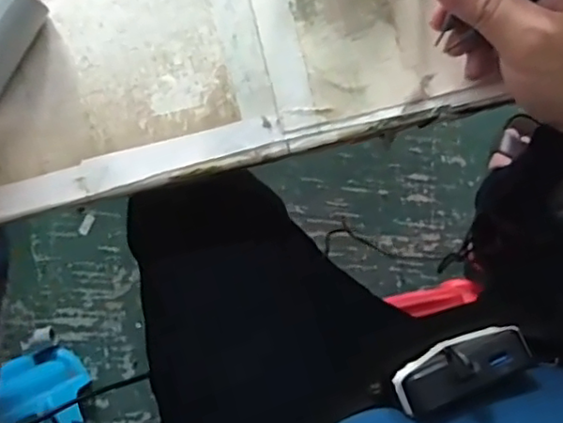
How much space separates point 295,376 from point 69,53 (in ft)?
0.99

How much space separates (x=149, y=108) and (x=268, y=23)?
0.303 ft

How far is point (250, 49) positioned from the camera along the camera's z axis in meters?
0.38

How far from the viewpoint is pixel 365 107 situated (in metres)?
0.38

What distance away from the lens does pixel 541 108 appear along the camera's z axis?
30.7 cm

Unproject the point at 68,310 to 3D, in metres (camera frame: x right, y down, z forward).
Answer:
(-0.377, 0.171, 1.155)

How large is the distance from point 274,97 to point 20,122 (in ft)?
0.52

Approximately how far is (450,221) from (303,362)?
0.65 metres

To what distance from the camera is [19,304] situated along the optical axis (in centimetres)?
115.4

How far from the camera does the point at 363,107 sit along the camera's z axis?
37.5 cm

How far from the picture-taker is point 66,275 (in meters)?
1.16

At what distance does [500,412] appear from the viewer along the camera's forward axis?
12.79 inches

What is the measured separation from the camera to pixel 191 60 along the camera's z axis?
38.8cm

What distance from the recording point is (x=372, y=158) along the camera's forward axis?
1.12 metres

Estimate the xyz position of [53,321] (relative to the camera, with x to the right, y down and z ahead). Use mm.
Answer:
(-401, 190, 1152)

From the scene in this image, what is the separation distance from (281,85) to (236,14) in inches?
2.13

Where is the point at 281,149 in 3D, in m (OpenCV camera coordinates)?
(0.001, -0.039, 0.380)

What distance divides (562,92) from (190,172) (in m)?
0.22
